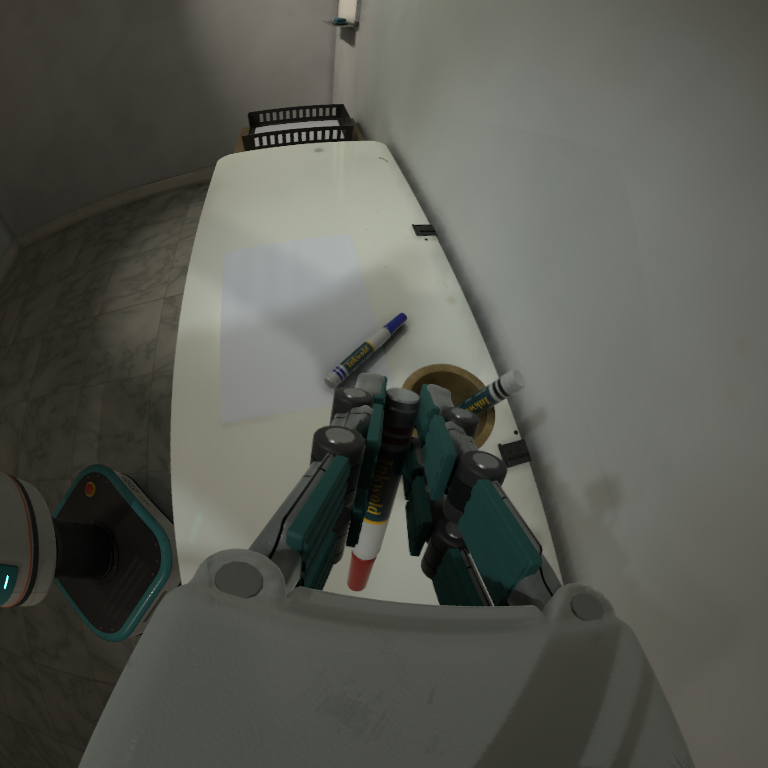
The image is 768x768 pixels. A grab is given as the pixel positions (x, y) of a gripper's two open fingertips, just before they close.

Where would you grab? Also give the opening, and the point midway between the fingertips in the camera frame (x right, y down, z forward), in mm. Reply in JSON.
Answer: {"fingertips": [[357, 341], [379, 359]], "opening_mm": 38, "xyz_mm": [-20, -42, 424]}

